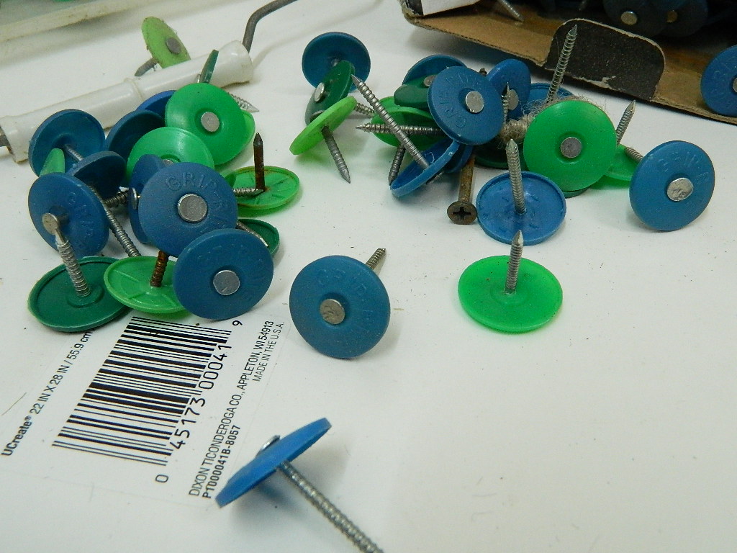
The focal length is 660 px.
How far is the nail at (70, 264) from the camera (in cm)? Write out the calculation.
Opposite edges: (57, 232), (86, 296)
Real size ~ 1.7 cm
Size in the image = sqrt((86 - 57)**2 + (296 - 232)**2) = 70 px
Depth = focal length * real size / size in the image = 660 * 1.7 / 70 = 16.0 cm
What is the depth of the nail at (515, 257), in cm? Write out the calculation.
Opposite edges: (520, 230), (508, 293)
Real size ~ 1.5 cm
Size in the image = sqrt((520 - 508)**2 + (293 - 230)**2) = 64 px
Depth = focal length * real size / size in the image = 660 * 1.5 / 64 = 15.5 cm
